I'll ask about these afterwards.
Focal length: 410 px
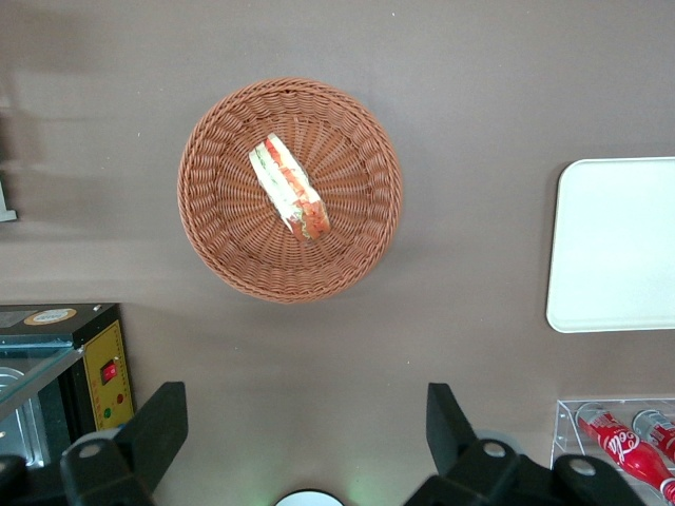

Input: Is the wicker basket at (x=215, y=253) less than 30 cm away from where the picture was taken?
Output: No.
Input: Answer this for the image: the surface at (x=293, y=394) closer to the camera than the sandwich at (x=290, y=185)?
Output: No.
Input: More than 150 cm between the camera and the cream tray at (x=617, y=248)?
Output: No.
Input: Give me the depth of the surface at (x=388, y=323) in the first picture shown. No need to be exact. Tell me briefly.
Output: Estimated at 64 cm.
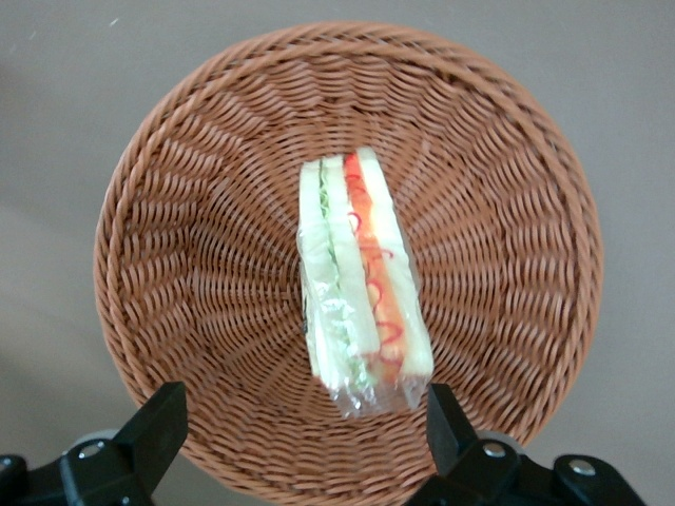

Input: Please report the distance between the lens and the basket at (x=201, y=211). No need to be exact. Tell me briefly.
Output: I'd say 28 cm.
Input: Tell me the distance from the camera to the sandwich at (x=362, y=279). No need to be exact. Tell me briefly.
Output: Looks like 18 cm.
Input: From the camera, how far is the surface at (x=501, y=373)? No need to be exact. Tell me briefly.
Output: 27 cm or so.
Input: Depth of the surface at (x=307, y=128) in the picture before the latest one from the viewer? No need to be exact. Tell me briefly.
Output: Roughly 56 cm.
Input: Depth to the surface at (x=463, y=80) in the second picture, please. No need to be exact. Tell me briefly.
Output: Somewhere near 22 cm.
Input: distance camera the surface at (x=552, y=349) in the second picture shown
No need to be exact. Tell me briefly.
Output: It's 25 cm away.
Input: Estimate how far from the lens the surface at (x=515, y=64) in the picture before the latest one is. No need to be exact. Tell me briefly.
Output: Approximately 56 cm.
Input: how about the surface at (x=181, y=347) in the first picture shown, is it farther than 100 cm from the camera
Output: No.
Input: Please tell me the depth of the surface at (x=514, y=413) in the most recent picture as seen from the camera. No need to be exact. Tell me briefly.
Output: Depth: 25 cm.
